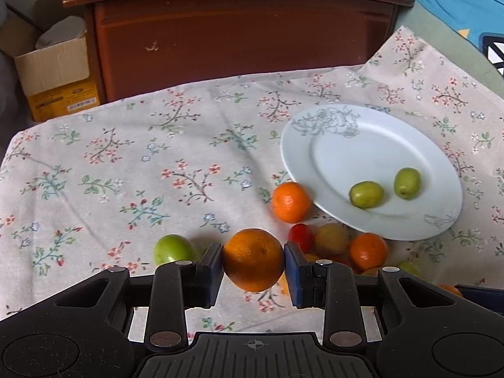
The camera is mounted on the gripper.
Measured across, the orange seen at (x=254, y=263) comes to 31 mm.
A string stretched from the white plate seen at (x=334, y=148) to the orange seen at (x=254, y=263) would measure 218 mm.
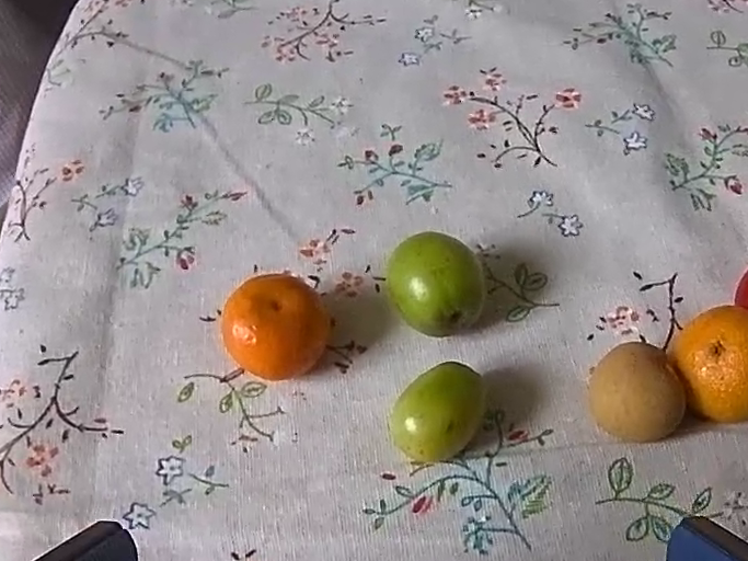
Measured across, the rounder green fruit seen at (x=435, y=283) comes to 31 mm.
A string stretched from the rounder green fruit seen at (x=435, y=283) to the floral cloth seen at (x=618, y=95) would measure 131 mm.
